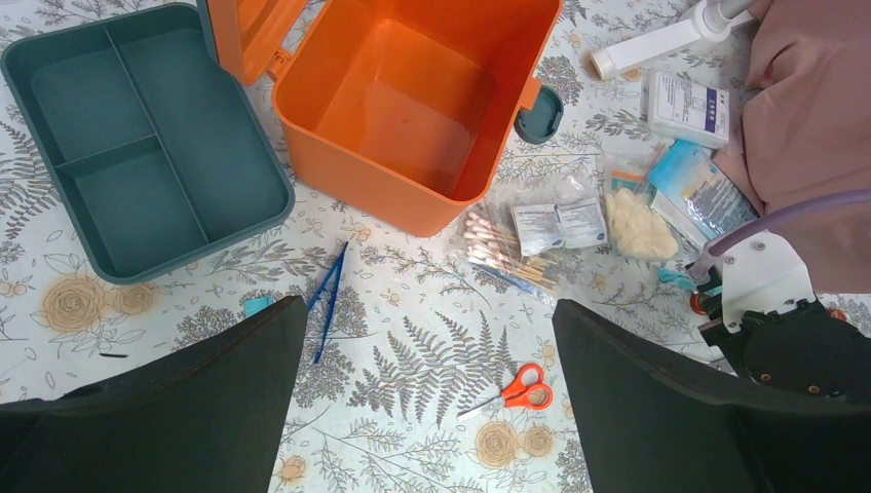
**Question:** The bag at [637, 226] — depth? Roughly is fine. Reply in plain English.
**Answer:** Looking through the camera, the bag at [637, 226] is about 46 centimetres away.

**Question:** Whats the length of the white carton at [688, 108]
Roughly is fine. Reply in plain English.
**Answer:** The overall length of the white carton at [688, 108] works out to 10 centimetres.

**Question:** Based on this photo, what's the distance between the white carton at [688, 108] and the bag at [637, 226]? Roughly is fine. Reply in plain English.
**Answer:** The segment joining the white carton at [688, 108] and the bag at [637, 226] has a length of 16 centimetres.

